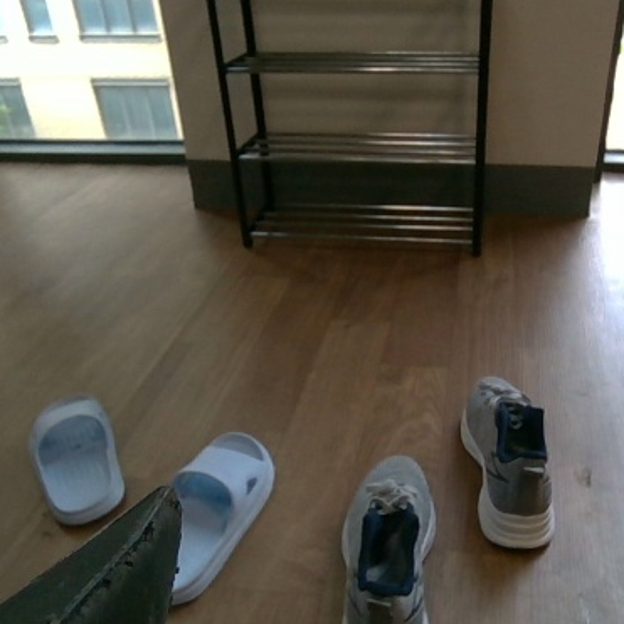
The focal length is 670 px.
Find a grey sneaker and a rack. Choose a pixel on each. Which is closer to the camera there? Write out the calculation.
Grey sneaker: at (502, 431), depth ≈ 72.5 cm
Rack: at (263, 153), depth ≈ 155.9 cm
Comparison: 72.5 < 155.9
Closer: grey sneaker
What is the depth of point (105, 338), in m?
1.135
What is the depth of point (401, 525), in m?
0.602
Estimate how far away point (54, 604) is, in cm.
7.3
